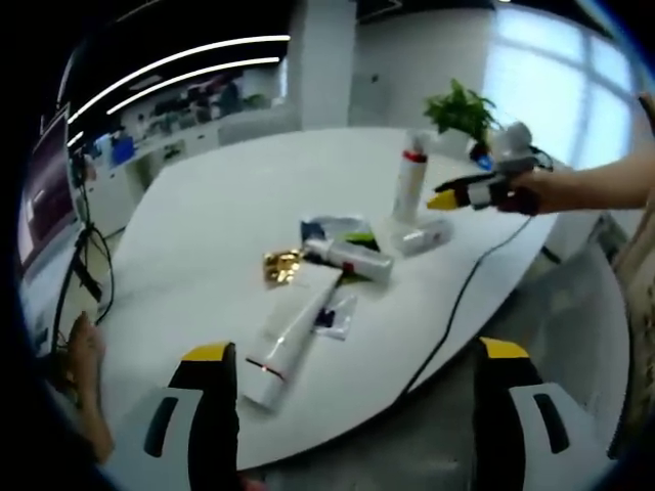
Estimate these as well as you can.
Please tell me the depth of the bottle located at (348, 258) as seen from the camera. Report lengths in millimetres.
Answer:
Approximately 278 millimetres.
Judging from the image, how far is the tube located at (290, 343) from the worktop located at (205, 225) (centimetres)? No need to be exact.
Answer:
Approximately 33 centimetres.
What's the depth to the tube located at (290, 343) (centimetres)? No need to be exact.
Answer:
Approximately 19 centimetres.
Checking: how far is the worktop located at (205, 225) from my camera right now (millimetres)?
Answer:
Approximately 371 millimetres.
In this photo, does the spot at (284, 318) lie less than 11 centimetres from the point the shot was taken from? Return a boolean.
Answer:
False
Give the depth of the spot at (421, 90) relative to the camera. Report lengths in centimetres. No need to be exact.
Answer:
Approximately 203 centimetres.
